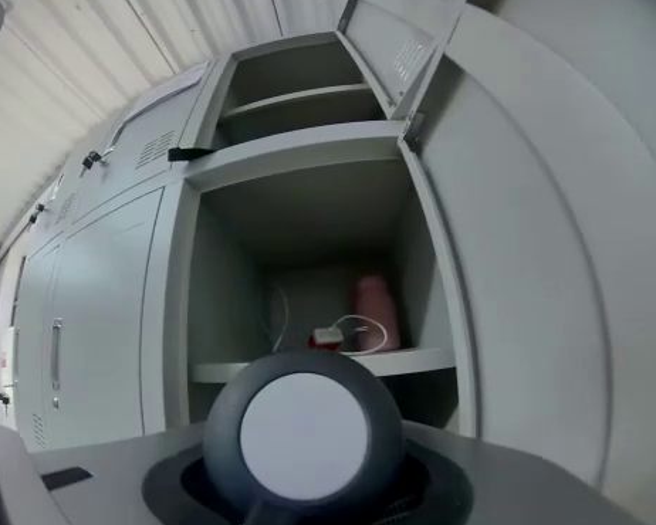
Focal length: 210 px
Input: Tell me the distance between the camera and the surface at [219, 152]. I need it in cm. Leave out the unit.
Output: 23.1
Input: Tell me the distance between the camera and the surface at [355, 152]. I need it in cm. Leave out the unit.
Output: 22.8
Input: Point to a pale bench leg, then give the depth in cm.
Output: no pale bench leg in this image
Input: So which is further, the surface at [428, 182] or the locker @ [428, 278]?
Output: locker @ [428, 278]
